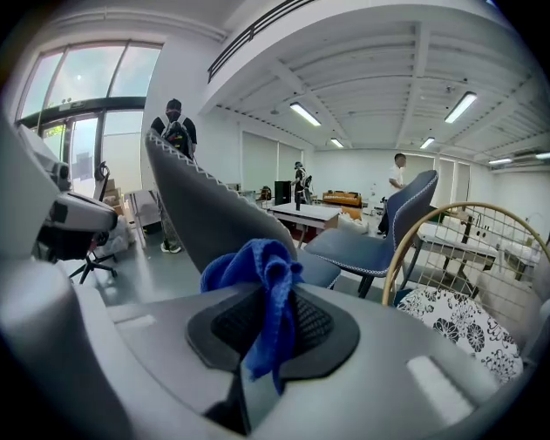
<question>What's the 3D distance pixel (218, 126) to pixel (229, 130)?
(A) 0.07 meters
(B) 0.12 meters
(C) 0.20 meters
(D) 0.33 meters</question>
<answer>(D) 0.33 meters</answer>
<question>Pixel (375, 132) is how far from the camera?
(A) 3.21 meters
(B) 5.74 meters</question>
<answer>(A) 3.21 meters</answer>
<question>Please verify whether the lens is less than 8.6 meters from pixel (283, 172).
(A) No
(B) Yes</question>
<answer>(B) Yes</answer>
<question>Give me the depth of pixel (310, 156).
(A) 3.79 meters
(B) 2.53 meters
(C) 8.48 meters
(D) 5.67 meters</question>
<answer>(D) 5.67 meters</answer>
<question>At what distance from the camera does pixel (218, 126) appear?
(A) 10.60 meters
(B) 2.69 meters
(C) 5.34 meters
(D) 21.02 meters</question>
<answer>(B) 2.69 meters</answer>
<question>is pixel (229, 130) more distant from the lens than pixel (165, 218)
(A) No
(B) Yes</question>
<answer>(B) Yes</answer>
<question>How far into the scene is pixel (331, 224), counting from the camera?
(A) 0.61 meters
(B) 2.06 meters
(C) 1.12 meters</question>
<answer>(C) 1.12 meters</answer>
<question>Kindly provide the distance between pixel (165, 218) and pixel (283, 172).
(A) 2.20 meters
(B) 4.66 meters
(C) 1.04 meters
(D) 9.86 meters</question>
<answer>(B) 4.66 meters</answer>
